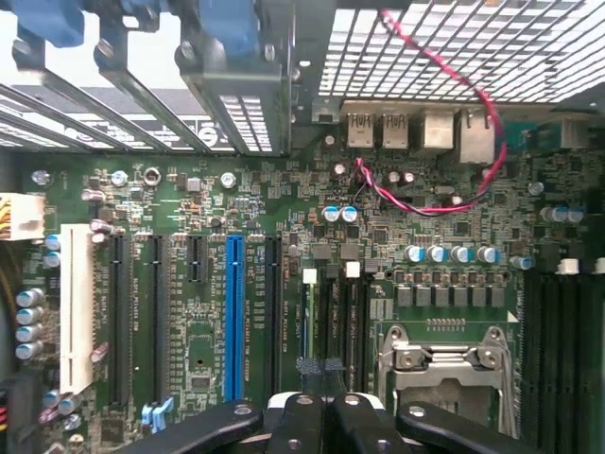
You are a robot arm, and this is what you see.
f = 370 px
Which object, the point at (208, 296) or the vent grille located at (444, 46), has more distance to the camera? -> I think the point at (208, 296).
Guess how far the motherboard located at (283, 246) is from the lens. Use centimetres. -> 20.5 centimetres or so.
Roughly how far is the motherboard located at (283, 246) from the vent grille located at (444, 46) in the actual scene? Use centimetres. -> ~12.4 centimetres
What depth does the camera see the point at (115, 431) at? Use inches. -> Roughly 8.0 inches.
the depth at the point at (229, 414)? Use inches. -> Depth: 3.4 inches.
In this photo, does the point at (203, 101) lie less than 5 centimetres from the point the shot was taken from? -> no
